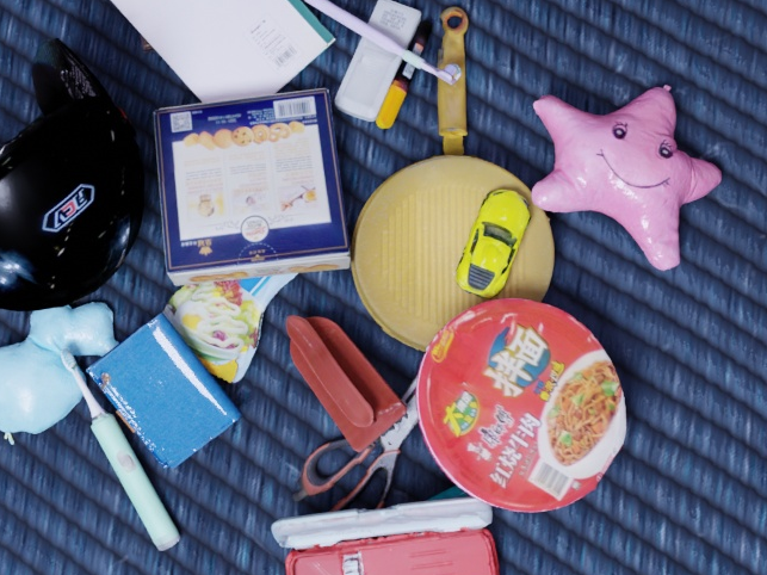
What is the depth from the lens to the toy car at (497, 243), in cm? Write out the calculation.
Opposite edges: (514, 190), (474, 295)
Real size across the line of sight ≈ 10.6 cm
Size in the image = √((514 − 474)² + (295 − 190)²) = 112 px
Focal length ≈ 1090 px
Depth = focal length × real size / size in the image = 1090 × 10.6 / 112 = 103.2 cm
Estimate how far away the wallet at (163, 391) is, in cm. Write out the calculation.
Opposite edges: (123, 340), (204, 446)
Real size across the line of sight ≈ 13.3 cm
Size in the image = √((204 − 123)² + (446 − 340)²) = 133 px
Depth = focal length × real size / size in the image = 1090 × 13.3 / 133 = 109.0 cm
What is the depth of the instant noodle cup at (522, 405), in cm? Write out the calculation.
Opposite edges: (520, 299), (520, 512)
Real size across the line of sight ≈ 19.5 cm
Size in the image = 512 − 299 = 213 px
Depth = focal length × real size / size in the image = 1090 × 19.5 / 213 = 99.8 cm
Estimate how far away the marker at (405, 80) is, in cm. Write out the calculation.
Opposite edges: (428, 20), (381, 129)
Real size across the line of sight ≈ 12.1 cm
Size in the image = √((428 − 381)² + (129 − 20)²) = 119 px
Depth = focal length × real size / size in the image = 1090 × 12.1 / 119 = 110.8 cm
